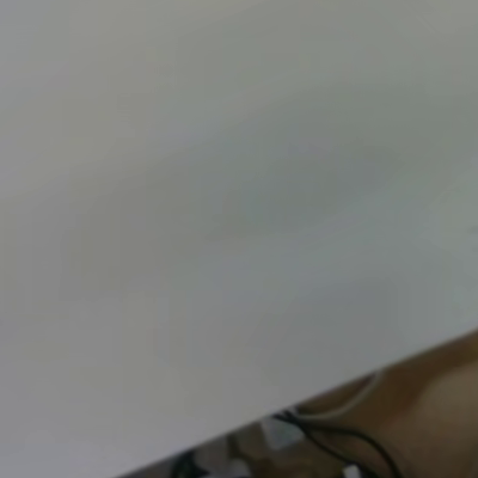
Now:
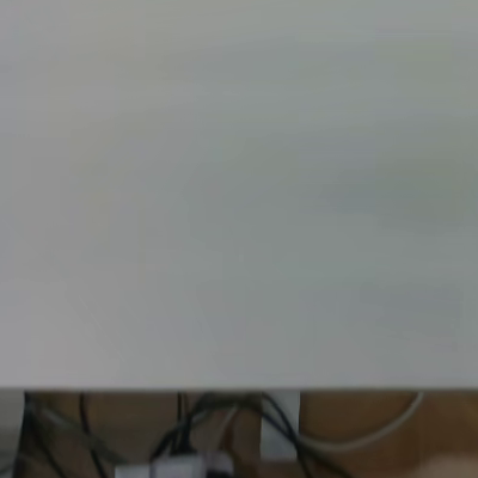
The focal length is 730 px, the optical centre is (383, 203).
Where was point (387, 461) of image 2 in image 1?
[389, 404]
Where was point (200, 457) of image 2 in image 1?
[214, 475]
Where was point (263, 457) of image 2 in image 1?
[273, 447]
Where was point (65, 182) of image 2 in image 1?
out of view
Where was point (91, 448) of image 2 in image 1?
out of view
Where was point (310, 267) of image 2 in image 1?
[229, 298]
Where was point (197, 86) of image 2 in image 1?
[44, 162]
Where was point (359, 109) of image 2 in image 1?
[215, 124]
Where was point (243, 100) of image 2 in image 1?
[96, 159]
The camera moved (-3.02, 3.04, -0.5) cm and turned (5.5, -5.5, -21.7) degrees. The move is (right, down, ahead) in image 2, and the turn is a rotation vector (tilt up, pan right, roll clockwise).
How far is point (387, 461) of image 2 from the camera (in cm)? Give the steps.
In image 1: (389, 404)
Lens distortion: small
Corrected for the turn = (389, 404) rotated by (-5.5, 5.5, 21.7) degrees = (368, 481)
Disparity in y = 481 - 461 = 20 px
Pixels from centre = 481 - 203 = 278 px
Depth = (focal length * move down - pixels from centre * move ahead) / disparity = (730 * 3.04 - 278 * (-0.5)) / 20 = (2219.2 - (-139)) / 20 = 2358.2 / 20 = 117.9 cm
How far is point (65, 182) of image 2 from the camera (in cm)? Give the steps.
In image 1: out of view, so can't triangulate
Estimated depth ≈ 50.0 cm
